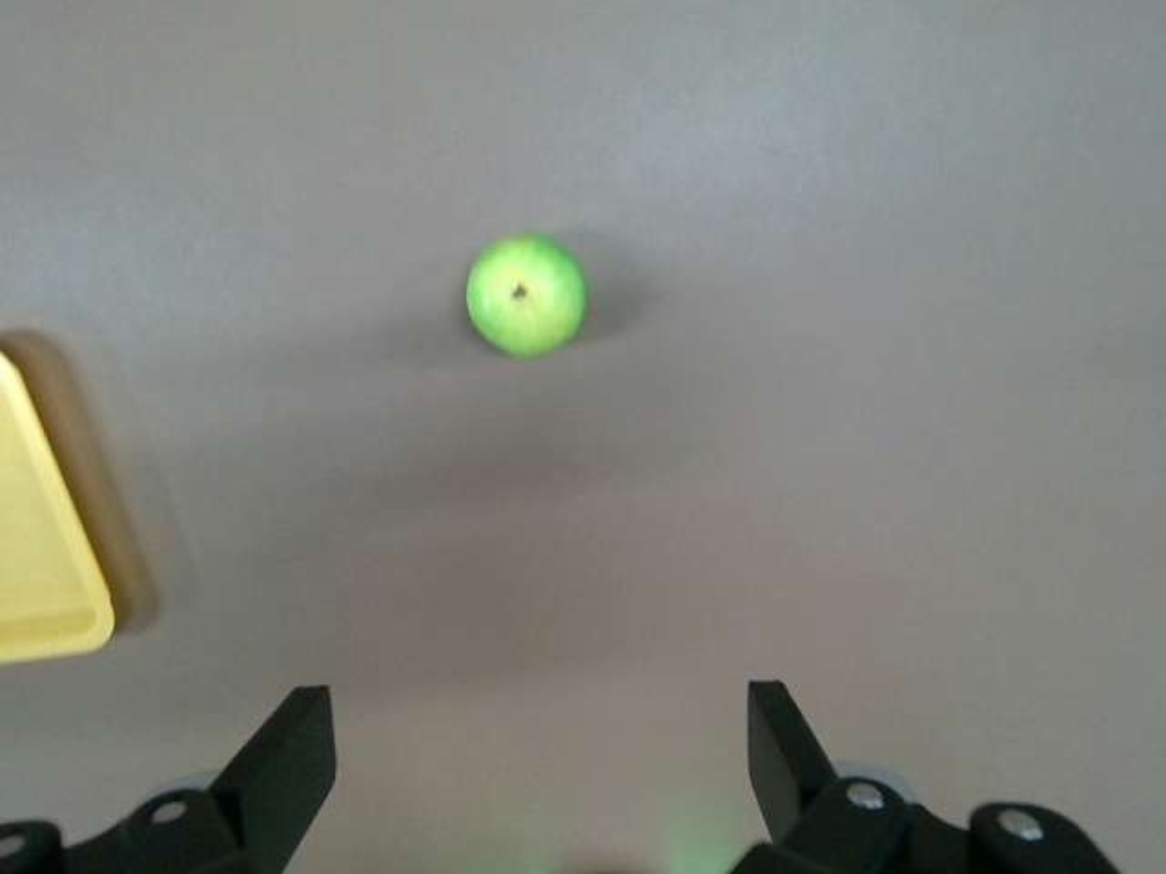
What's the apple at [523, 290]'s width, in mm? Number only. 75
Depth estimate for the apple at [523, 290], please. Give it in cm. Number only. 44
